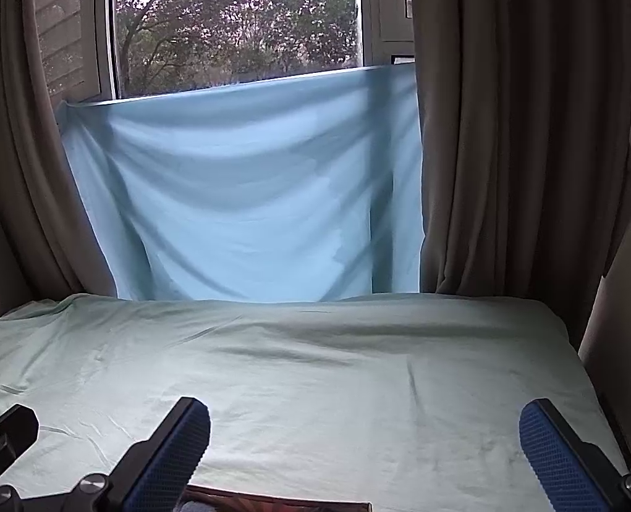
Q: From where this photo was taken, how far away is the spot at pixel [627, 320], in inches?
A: From the viewpoint of this photo, the spot at pixel [627, 320] is 27.3 inches away.
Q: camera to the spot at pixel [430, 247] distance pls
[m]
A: The distance between the lens and the spot at pixel [430, 247] is 0.919 meters.
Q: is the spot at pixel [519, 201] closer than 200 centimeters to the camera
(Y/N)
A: Y
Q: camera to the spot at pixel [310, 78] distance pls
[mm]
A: In this image, the depth of the spot at pixel [310, 78] is roughly 976 millimeters.
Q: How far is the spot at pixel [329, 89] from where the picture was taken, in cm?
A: The range from the camera to the spot at pixel [329, 89] is 98.1 centimeters.
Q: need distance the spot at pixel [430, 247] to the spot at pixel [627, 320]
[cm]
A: The estimated distance from the spot at pixel [627, 320] to the spot at pixel [430, 247] is 55.5 centimeters.
